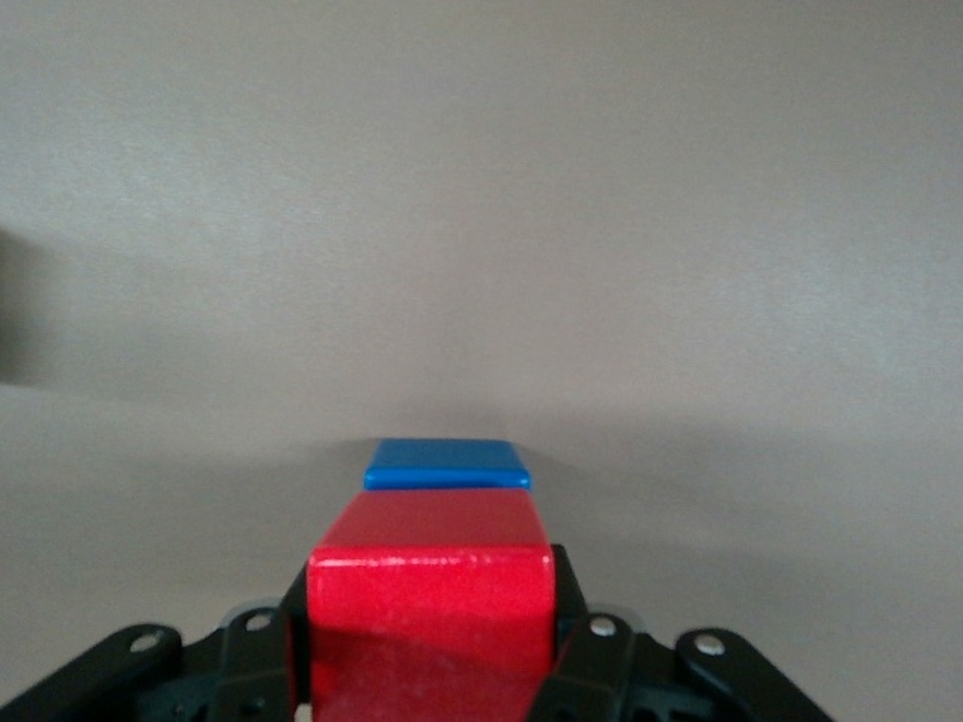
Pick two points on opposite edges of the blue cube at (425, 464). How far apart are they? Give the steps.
Real size ≈ 4.6 cm
Endpoints: (369, 464), (521, 464)
Apparent size = 521 - 369 = 152 px
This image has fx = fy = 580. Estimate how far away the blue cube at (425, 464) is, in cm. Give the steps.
Depth = focal length * real size / apparent size = 580 * 4.6 / 152 = 17.6 cm
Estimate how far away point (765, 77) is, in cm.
21.5
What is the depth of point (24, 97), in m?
0.197
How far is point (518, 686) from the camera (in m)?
0.117
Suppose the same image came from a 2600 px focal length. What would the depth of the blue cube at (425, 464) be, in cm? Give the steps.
Depth = focal length * real size / apparent size = 2600 * 4.6 / 152 = 78.7 cm
